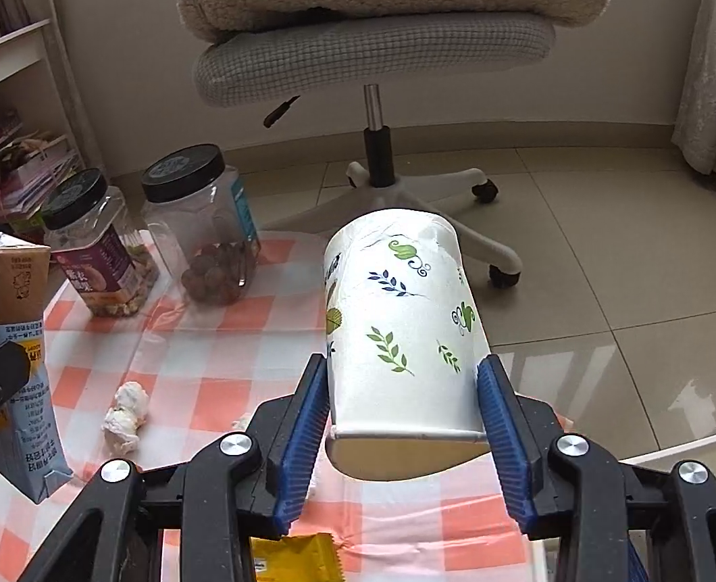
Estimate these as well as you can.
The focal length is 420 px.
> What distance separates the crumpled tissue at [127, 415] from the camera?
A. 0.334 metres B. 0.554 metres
A
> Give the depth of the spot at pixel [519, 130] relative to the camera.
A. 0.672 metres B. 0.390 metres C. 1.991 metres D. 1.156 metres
D
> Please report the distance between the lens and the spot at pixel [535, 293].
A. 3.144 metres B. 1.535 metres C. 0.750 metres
C
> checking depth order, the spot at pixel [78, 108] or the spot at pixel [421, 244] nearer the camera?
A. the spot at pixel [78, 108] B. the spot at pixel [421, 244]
B
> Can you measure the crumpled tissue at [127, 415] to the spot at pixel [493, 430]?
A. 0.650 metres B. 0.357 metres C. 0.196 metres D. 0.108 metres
B
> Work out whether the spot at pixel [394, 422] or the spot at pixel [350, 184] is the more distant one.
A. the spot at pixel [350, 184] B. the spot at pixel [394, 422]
A
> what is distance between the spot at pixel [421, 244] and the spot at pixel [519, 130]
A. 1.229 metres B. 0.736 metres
A
